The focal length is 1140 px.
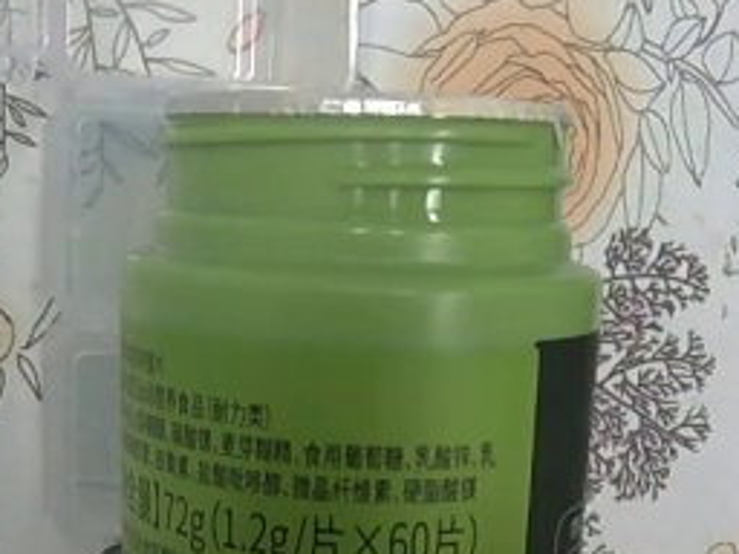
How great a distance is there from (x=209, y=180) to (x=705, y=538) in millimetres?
144

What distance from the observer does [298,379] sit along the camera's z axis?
0.314ft

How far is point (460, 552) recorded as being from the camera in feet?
0.321

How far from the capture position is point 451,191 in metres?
0.099

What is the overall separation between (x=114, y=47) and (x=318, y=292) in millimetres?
81

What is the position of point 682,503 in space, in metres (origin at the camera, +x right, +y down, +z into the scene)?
(0.058, 0.042, 0.207)

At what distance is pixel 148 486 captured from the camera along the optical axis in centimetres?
10.6

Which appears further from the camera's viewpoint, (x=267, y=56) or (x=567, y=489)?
(x=267, y=56)

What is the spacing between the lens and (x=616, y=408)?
0.199 metres

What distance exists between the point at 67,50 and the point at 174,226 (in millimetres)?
66

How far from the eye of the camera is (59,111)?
160 millimetres

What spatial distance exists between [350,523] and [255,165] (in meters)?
0.032

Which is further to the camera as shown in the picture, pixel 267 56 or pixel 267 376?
pixel 267 56

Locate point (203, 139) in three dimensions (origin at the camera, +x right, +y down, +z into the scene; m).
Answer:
(-0.015, -0.012, 0.103)

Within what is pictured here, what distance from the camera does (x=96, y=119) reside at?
0.162 metres

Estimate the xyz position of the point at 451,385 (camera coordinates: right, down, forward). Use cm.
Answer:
(0.7, 0.9, 9.6)

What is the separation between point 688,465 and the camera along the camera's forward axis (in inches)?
8.12

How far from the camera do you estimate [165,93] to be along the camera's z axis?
0.165 metres

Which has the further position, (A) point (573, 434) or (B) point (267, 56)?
(B) point (267, 56)

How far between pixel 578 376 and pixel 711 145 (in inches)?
4.26
